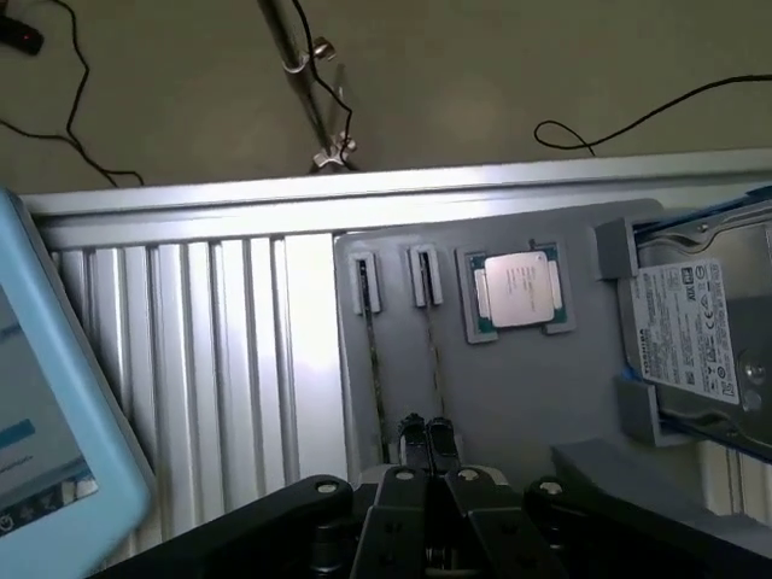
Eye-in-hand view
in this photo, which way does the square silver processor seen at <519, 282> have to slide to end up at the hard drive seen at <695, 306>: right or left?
right
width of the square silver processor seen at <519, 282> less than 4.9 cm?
yes
